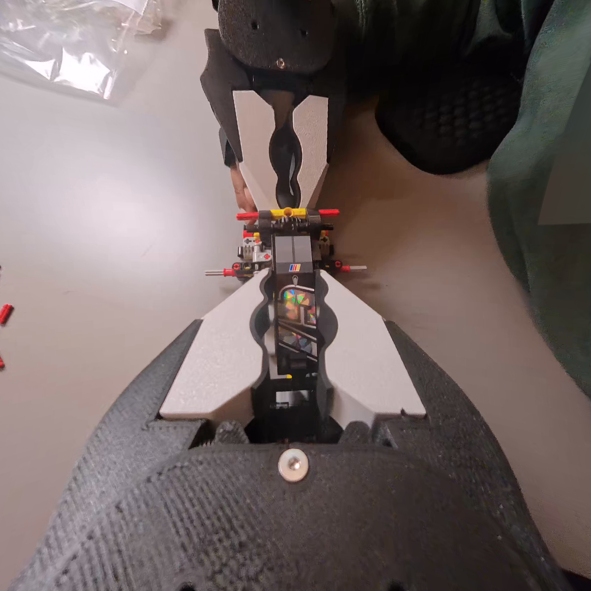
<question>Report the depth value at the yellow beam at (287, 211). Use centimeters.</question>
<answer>It's about 16.6 cm away.</answer>
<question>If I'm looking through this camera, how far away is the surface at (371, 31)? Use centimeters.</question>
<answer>It's 24.0 cm away.</answer>
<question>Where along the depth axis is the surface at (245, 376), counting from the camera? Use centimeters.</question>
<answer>Its depth is about 7.3 cm.</answer>
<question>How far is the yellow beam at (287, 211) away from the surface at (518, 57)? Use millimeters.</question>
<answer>Looks like 349 mm.</answer>
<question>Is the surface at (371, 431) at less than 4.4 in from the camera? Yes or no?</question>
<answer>Yes.</answer>
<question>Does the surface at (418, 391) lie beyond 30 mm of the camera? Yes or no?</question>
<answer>Yes.</answer>
